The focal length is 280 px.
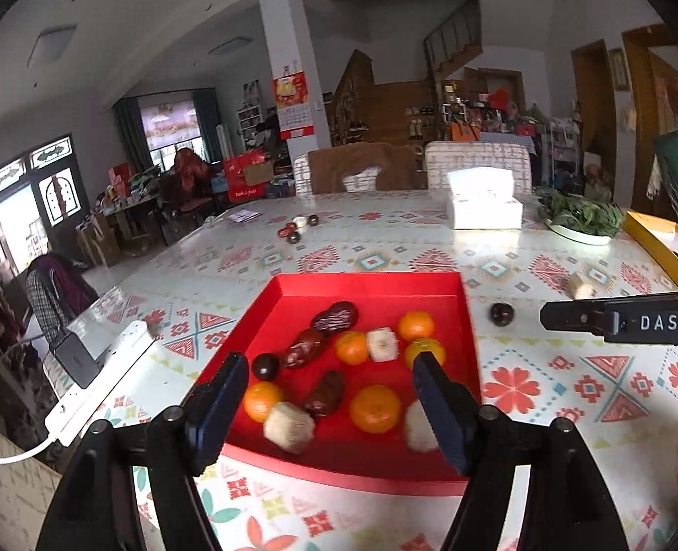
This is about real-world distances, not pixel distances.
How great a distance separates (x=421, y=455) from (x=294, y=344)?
0.15m

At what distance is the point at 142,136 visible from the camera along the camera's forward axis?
418.6 centimetres

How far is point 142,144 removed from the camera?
4.23 meters

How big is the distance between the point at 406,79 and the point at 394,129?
171.1 centimetres

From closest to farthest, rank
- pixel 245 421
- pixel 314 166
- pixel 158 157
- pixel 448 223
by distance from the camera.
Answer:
pixel 245 421 → pixel 448 223 → pixel 314 166 → pixel 158 157

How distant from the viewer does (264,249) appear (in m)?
0.55

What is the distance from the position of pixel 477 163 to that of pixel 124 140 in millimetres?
5951

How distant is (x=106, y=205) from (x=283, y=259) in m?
4.68

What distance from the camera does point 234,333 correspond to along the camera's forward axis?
27.6 centimetres

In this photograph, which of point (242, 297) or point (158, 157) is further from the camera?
point (158, 157)

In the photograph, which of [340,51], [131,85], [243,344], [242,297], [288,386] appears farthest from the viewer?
[340,51]

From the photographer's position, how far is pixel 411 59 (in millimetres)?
3836

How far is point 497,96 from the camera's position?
2277mm

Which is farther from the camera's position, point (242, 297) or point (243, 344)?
point (242, 297)

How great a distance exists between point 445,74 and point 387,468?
5.07 meters

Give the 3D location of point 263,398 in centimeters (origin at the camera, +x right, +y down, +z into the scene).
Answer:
(-5.9, 9.6, 20.0)

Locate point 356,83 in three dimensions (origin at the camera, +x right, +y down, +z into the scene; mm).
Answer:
(301, -3037, 3696)

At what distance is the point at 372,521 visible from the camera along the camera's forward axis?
0.13 meters

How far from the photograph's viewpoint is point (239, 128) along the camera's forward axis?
19.757ft

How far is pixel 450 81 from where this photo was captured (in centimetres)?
232.3

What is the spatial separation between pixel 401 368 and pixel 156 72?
6.45 m

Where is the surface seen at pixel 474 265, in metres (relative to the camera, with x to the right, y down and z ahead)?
(0.198, -0.015, 0.377)
